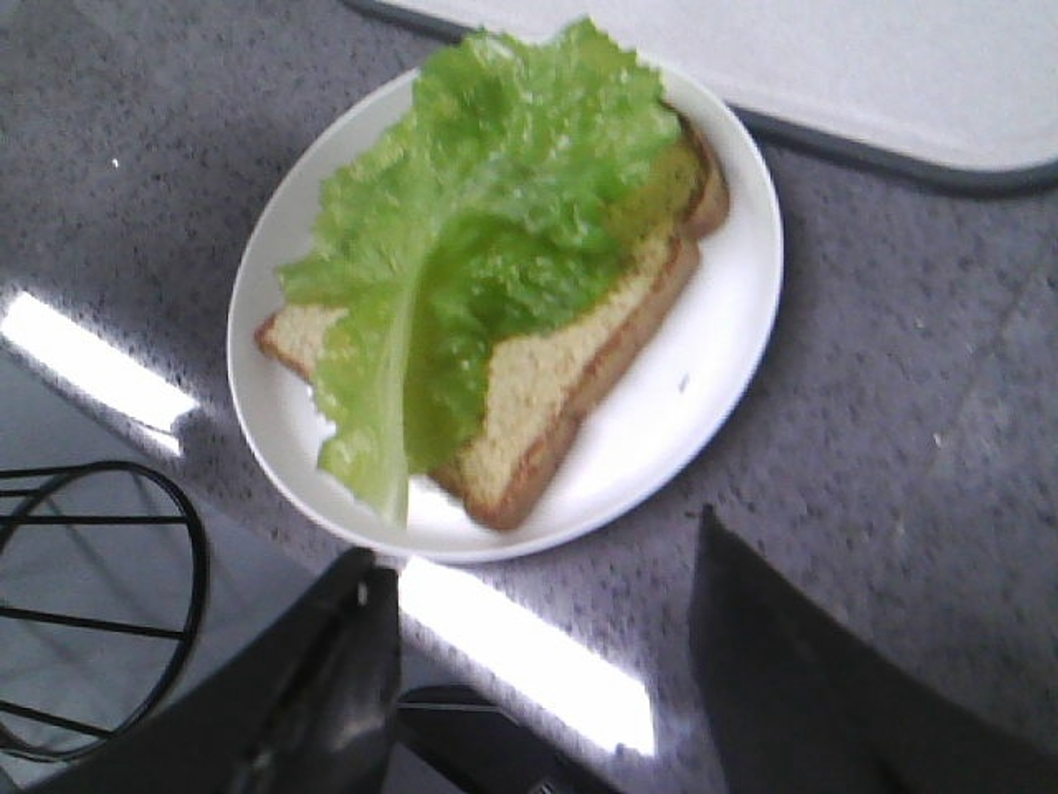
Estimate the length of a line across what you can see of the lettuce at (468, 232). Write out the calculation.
Real size ≈ 13.9 cm
Opposite edges: (319, 408), (623, 51)
Size in pixels = √((623 − 319)² + (408 − 51)²) = 469 px
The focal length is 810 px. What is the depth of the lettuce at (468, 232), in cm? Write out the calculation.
Depth = focal length × real size / size in pixels = 810 × 13.9 / 469 = 24.0 cm
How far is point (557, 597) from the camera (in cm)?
23.6
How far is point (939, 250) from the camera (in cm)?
23.6
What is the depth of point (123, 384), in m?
0.319
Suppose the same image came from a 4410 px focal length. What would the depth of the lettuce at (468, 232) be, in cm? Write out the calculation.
Depth = focal length × real size / size in pixels = 4410 × 13.9 / 469 = 130.7 cm
